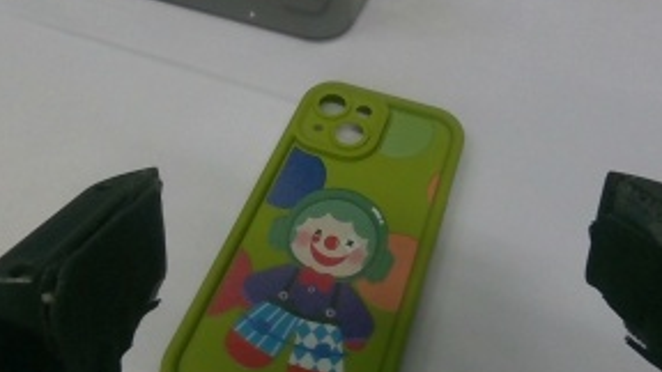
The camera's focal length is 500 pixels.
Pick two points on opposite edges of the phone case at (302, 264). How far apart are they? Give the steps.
True span: about 7.5 cm
Edges: (226, 242), (418, 298)
Apparent span = sqrt((418 - 226)^2 + (298 - 242)^2) = 200 px
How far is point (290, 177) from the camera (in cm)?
20.9
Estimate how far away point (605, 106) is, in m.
0.239
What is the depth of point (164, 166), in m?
0.226
